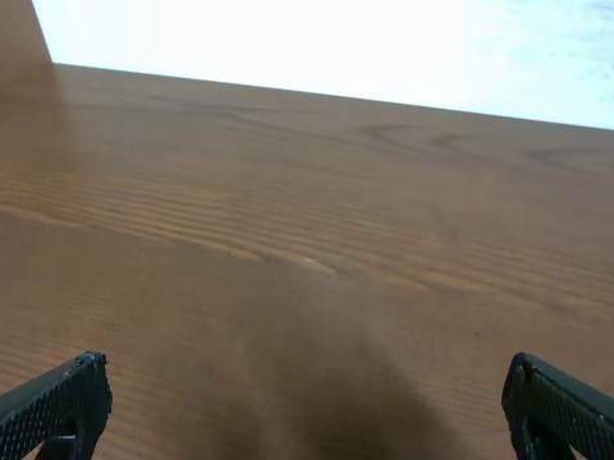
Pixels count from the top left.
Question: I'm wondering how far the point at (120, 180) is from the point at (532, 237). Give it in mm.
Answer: About 395 mm.

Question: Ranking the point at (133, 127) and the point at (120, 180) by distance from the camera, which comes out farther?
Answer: The point at (133, 127) is more distant.

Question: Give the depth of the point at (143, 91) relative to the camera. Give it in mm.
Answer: Roughly 583 mm.

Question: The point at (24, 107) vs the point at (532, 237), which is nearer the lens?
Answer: The point at (532, 237) is nearer.

